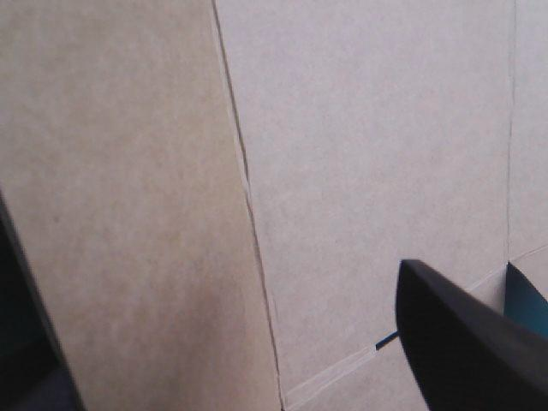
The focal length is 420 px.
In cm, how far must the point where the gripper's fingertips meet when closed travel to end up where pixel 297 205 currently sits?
7.6

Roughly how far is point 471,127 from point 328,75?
111 mm

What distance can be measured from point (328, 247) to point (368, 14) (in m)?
0.110

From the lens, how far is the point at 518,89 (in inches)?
10.51

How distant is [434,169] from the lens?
0.239 m

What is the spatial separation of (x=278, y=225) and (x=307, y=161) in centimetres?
3.2

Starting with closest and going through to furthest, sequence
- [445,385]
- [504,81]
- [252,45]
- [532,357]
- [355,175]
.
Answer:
[532,357], [445,385], [252,45], [355,175], [504,81]

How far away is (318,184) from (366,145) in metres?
0.034

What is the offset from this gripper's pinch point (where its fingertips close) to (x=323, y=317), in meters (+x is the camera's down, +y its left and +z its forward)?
(0.036, -0.025, 0.095)

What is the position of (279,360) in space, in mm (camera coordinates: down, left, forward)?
(85, -4, 204)

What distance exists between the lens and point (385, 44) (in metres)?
0.202

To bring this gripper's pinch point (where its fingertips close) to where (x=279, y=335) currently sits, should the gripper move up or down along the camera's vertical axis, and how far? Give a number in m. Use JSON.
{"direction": "down", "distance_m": 0.040}

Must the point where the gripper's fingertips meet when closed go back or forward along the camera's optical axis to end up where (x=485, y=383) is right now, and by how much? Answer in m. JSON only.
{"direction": "back", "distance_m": 0.045}

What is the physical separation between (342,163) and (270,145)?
42mm

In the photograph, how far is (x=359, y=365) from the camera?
237 millimetres

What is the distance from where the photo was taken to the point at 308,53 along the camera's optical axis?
0.590 feet

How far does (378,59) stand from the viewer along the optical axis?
20.1 centimetres

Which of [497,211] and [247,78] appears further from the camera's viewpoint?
[497,211]

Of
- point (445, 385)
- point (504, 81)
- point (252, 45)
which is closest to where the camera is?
point (445, 385)

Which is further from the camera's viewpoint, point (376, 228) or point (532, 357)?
point (376, 228)

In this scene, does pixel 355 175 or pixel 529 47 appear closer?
pixel 355 175

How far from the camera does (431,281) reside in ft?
0.331

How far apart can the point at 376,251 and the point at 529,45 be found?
0.164 metres

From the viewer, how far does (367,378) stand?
243mm

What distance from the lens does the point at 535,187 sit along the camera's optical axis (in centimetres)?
30.1

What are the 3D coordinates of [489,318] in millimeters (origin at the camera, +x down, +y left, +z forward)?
(27, -43, 85)

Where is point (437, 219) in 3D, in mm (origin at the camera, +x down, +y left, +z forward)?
(21, -98, 249)
